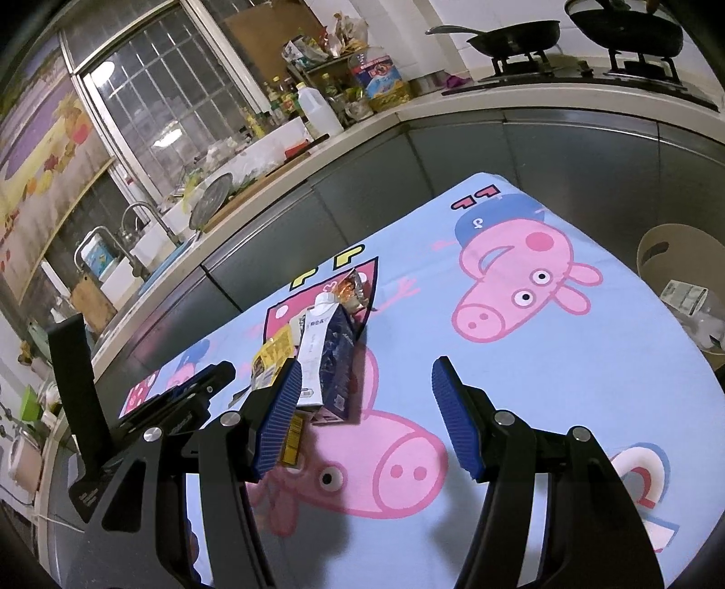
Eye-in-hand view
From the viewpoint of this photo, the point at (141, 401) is 488 mm away.
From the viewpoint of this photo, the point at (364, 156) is 774 mm away.
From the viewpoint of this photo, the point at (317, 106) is 820 mm away.
